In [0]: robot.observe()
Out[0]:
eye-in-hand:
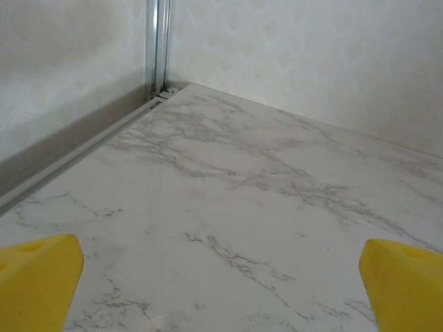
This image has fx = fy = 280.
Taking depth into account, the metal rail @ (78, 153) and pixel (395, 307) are 0.332 m apart.
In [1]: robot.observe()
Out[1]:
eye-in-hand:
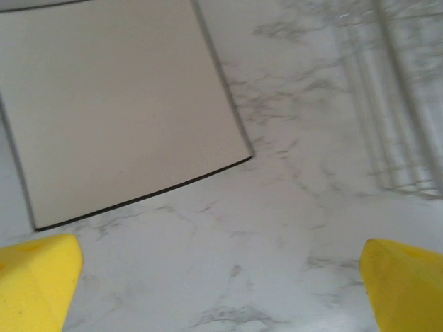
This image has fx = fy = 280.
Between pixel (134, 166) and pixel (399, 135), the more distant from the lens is pixel (399, 135).
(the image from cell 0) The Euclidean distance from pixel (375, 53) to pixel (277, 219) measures 0.304 m.
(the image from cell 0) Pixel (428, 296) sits 0.067 m from the camera.
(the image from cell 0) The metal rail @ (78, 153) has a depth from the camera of 0.323 m.
